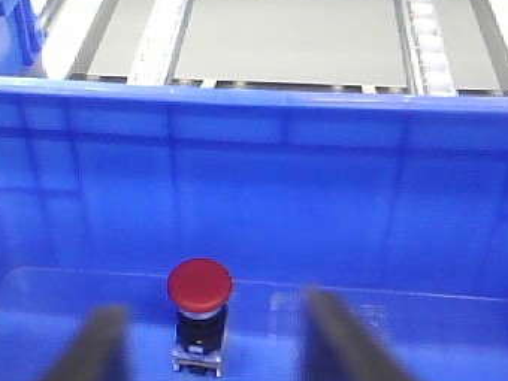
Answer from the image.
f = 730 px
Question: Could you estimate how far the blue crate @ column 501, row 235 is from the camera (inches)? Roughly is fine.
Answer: About 18 inches.

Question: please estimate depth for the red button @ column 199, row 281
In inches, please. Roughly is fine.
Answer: About 17 inches.

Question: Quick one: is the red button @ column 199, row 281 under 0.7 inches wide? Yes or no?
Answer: No.

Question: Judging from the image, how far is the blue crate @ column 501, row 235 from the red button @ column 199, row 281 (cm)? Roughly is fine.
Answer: About 20 centimetres.

